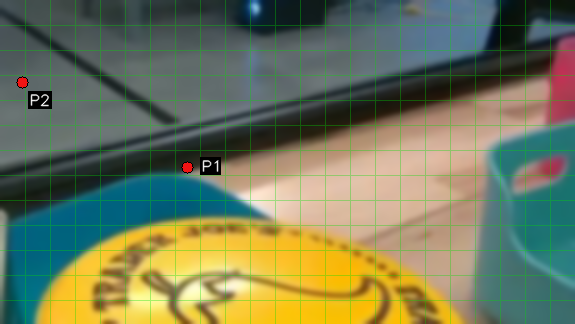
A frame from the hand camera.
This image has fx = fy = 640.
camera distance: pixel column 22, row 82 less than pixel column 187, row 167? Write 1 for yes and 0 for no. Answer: 0
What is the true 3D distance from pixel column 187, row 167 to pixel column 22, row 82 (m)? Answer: 2.76 m.
